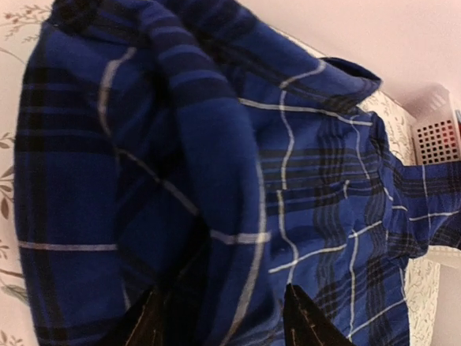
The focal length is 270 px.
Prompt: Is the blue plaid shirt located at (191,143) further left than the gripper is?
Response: Yep.

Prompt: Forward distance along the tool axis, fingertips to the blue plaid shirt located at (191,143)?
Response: Approximately 33 mm.

